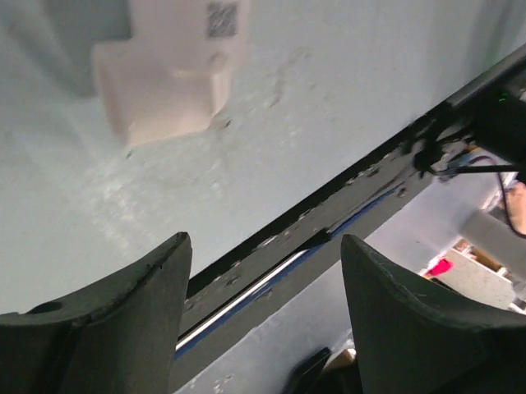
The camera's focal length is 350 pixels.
### What's the horizontal offset of the white elbow fitting seen at x=163, y=71 from the tool tip in this view?
40 millimetres left

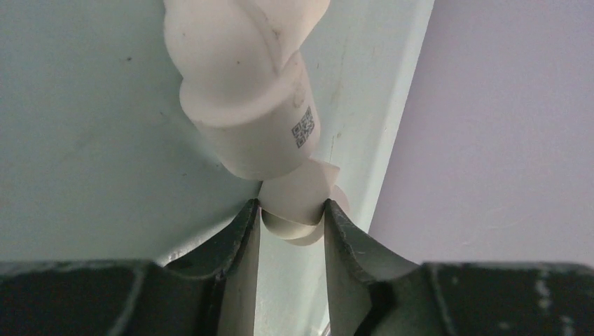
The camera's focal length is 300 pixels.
### What's the horizontal offset of the white fitting seen at x=246, y=98 from the tool tip in this view?
11 millimetres left

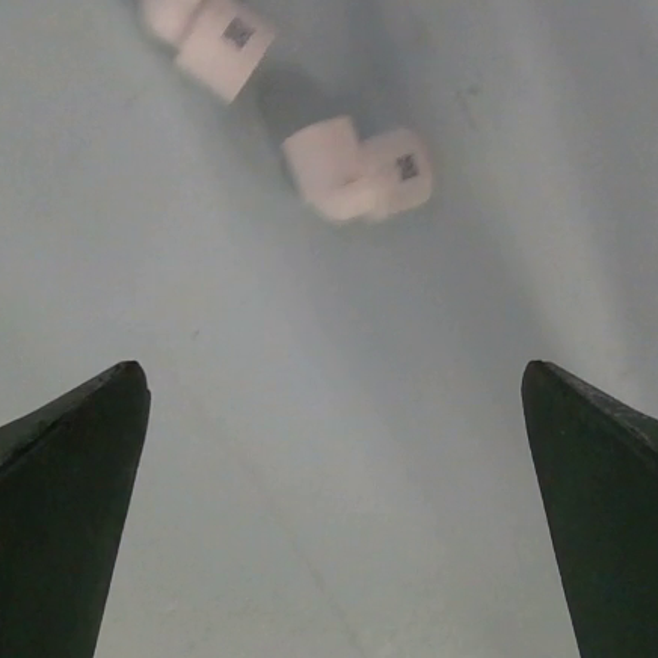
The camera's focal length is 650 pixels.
### What's the horizontal offset of the white fitting seen at x=227, y=39 from the tool tip in this view?
43 millimetres left

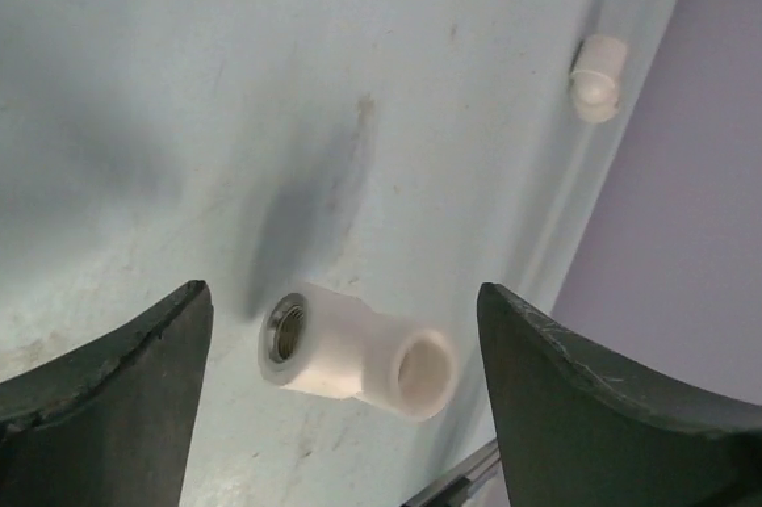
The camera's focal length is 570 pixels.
### What's the horizontal offset of the short white elbow fitting seen at x=340, y=351 from the tool tip in this view?
2 millimetres left

